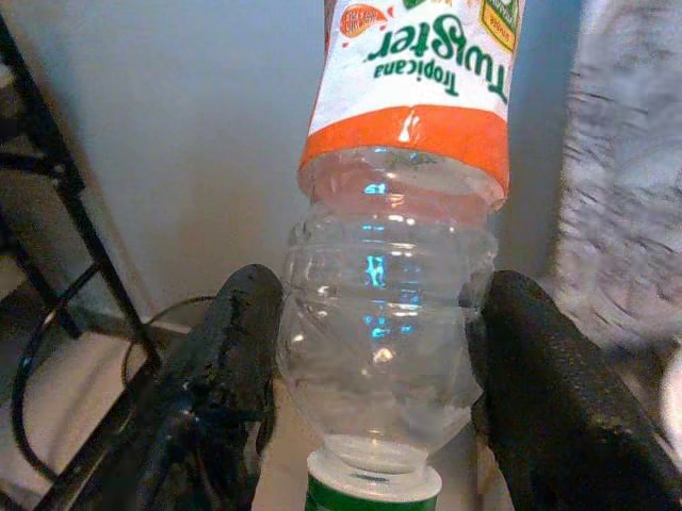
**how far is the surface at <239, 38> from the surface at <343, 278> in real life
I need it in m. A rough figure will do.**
0.53 m.

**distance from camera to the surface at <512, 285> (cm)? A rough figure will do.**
9 cm.

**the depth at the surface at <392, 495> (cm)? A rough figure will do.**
8 cm.

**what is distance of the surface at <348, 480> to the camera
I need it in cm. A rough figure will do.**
8 cm.

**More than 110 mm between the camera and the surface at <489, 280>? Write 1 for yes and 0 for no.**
0

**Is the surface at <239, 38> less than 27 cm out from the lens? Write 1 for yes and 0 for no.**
0

